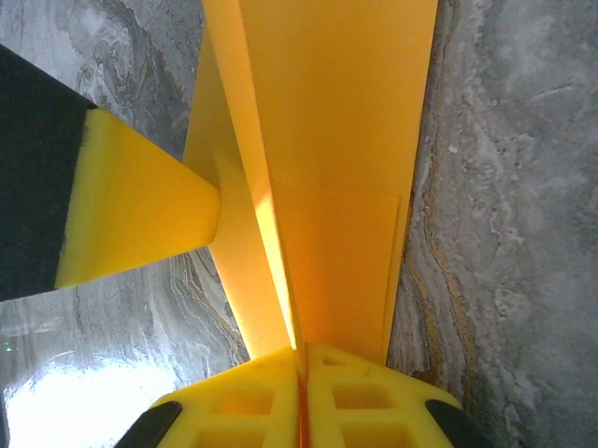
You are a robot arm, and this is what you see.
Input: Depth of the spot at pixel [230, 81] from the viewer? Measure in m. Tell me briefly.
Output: From the viewpoint of this photo, the spot at pixel [230, 81] is 0.128 m away.
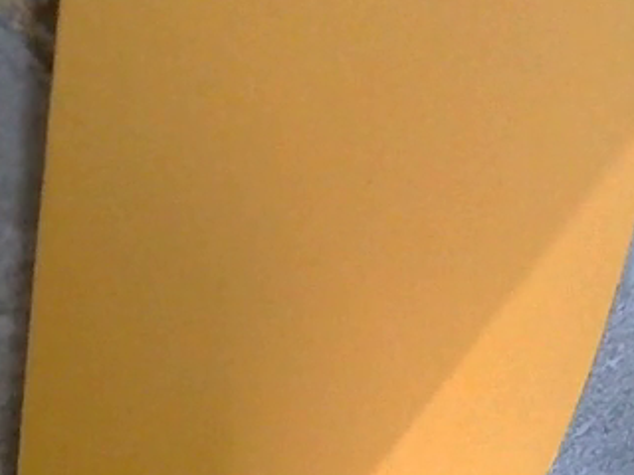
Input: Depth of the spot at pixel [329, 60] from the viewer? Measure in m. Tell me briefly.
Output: From the viewpoint of this photo, the spot at pixel [329, 60] is 0.071 m away.
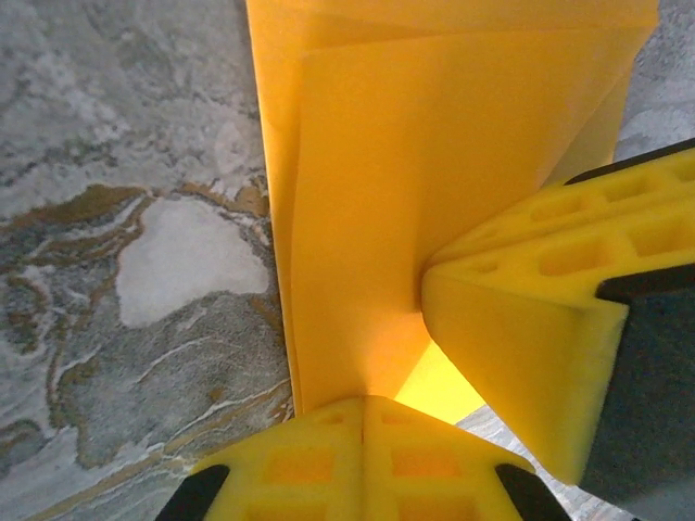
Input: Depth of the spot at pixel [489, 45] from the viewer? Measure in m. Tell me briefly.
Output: From the viewpoint of this photo, the spot at pixel [489, 45] is 0.073 m away.
